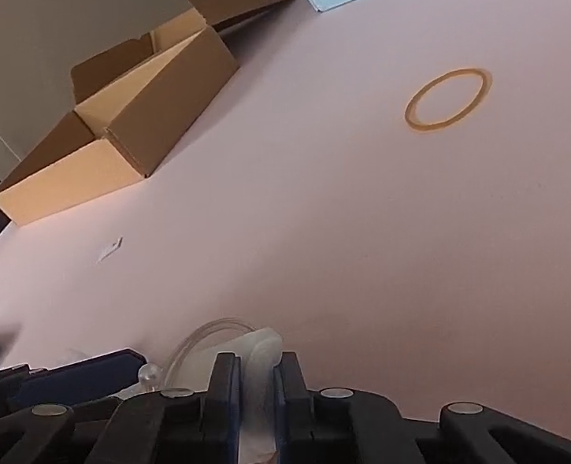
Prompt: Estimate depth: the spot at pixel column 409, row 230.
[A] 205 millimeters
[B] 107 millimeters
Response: A

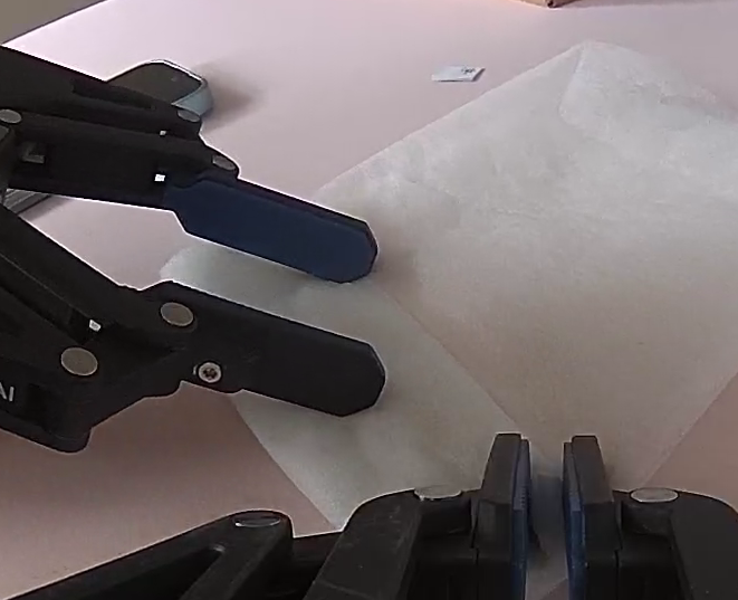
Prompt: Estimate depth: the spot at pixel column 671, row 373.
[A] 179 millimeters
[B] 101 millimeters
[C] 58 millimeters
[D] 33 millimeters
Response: A

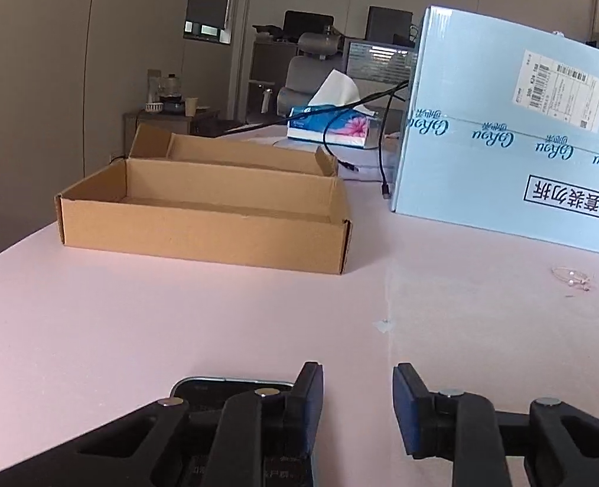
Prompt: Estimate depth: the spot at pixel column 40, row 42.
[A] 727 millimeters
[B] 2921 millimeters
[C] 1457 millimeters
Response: C

